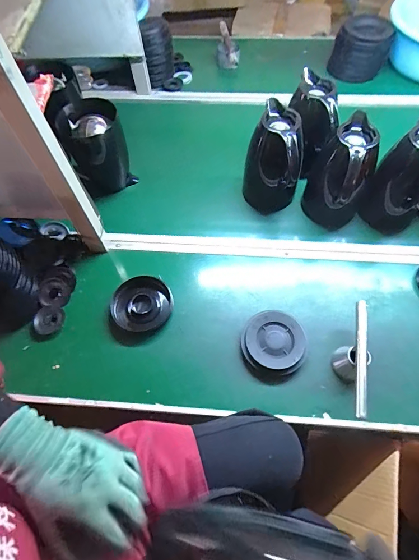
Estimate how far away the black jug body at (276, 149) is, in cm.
70.5
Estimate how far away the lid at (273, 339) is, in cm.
60.6
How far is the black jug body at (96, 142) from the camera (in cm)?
77.8
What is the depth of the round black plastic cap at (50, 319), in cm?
64.5
